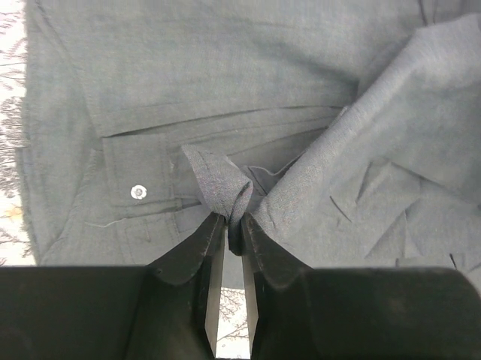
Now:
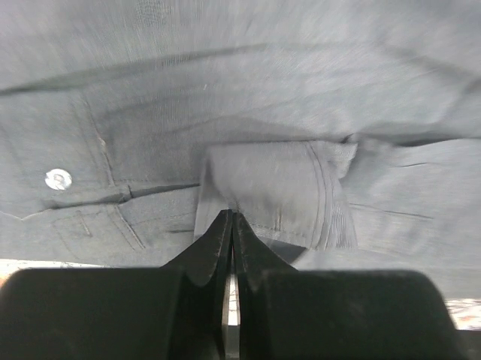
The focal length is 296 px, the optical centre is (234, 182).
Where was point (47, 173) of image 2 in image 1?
[132, 188]
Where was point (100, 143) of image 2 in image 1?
[170, 166]
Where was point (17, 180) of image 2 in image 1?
[110, 194]
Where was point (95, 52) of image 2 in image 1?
[177, 113]
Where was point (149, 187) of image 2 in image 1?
[196, 199]
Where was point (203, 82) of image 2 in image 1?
[235, 128]
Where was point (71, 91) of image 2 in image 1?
[159, 134]
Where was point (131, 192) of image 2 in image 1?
[183, 205]
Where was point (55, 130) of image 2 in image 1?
[145, 158]
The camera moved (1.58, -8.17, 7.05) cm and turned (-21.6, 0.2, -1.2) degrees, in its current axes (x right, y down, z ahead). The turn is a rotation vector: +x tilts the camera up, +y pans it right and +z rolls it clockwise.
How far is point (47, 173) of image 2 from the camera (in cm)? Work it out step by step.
In image 1: (132, 188)
Lens distortion: small
Corrected for the turn = (132, 188) rotated by (21.6, -0.2, 1.2) degrees = (125, 69)
Disparity in y = 69 - 173 = -104 px
Pixels from centre = 69 - 182 = -113 px
Depth = (focal length * move down - pixels from centre * move ahead) / disparity = (296 * (-8.17) - (-113) * 7.05) / (-104) = (-2418.32 - (-796.65)) / (-104) = -1621.67 / (-104) = 15.6 cm
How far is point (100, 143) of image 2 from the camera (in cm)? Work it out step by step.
In image 1: (170, 166)
Lens distortion: small
Corrected for the turn = (170, 166) rotated by (21.6, -0.2, 1.2) degrees = (164, 44)
Disparity in y = 44 - 143 = -99 px
Pixels from centre = 44 - 182 = -138 px
Depth = (focal length * move down - pixels from centre * move ahead) / disparity = (296 * (-8.17) - (-138) * 7.05) / (-99) = (-2418.32 - (-972.9)) / (-99) = -1445.42 / (-99) = 14.6 cm
